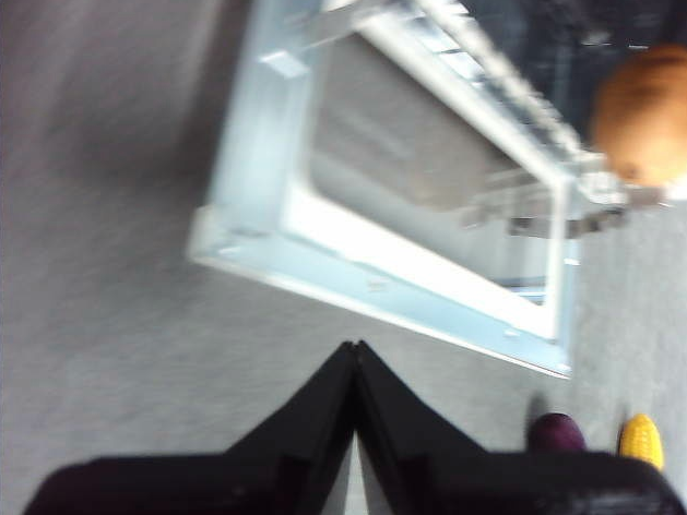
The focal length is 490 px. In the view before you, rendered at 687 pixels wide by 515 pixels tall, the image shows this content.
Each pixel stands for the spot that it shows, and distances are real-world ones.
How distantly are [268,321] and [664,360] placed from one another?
60.9 cm

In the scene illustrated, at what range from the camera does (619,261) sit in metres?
0.531

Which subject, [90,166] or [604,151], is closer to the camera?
[90,166]

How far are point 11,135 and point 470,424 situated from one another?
0.313 m

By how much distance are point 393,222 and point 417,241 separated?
0.97 inches

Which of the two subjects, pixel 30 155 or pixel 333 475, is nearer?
pixel 333 475

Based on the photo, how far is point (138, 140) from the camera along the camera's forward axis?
19.7cm

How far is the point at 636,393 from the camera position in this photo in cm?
56.8

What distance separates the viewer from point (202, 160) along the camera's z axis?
0.214 metres

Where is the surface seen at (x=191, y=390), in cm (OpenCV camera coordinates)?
(-6.4, 5.6, 21.3)

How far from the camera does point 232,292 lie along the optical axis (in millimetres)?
225

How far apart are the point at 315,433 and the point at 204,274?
14.4 cm

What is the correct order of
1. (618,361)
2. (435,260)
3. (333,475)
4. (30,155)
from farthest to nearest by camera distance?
(618,361) → (435,260) → (30,155) → (333,475)

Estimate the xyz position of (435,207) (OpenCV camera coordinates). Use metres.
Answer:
(0.059, -0.032, 0.319)

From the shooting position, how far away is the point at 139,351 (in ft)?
0.650

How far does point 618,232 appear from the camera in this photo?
0.528 meters

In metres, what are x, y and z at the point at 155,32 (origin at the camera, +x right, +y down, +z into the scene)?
(-0.075, -0.091, 0.202)

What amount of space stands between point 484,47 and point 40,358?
0.852 feet

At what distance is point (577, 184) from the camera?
0.371 metres

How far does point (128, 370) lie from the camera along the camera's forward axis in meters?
0.195

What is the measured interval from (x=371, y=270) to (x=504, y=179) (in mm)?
200

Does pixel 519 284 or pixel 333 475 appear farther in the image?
pixel 519 284

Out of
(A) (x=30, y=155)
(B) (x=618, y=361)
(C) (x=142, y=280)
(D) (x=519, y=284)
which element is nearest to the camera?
(A) (x=30, y=155)
